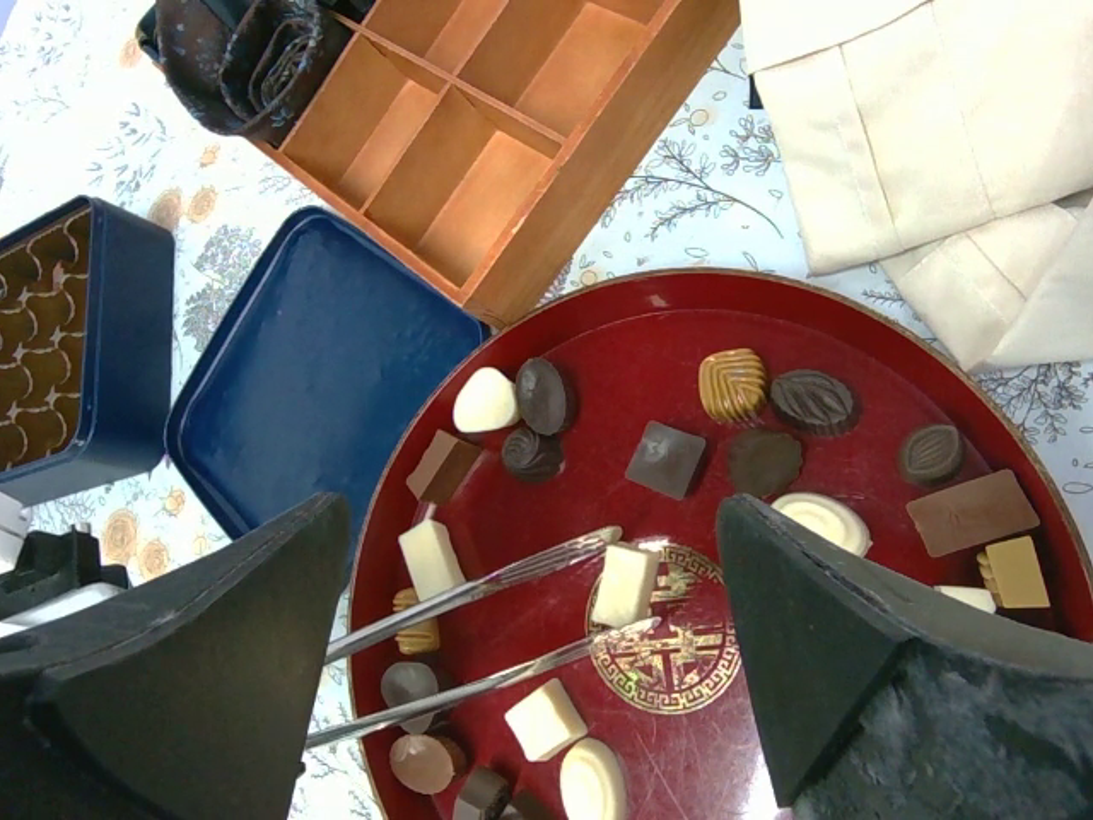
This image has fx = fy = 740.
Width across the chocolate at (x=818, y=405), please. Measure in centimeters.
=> 2.4
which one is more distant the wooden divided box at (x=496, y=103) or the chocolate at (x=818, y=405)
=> wooden divided box
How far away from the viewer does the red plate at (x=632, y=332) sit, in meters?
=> 0.343
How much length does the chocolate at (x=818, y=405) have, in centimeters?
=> 3.4
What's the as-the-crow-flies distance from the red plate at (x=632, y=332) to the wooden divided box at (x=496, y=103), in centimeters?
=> 13.0
